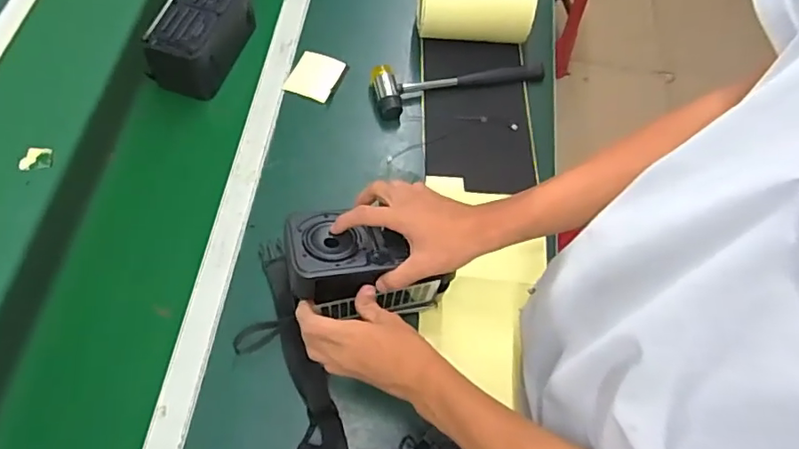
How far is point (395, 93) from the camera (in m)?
0.78
